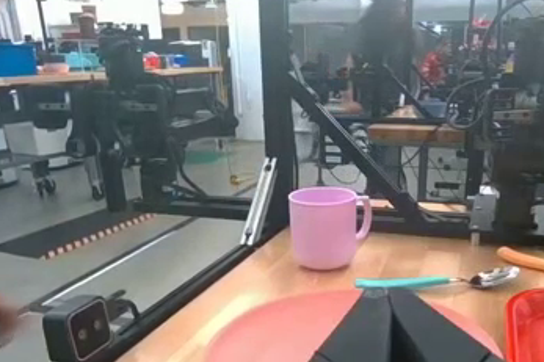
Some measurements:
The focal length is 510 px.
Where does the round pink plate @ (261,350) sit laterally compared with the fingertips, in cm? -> left by 8.2 centimeters
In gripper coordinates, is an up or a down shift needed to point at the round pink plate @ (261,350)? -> down
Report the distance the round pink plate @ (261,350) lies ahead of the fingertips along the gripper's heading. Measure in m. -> 0.281 meters
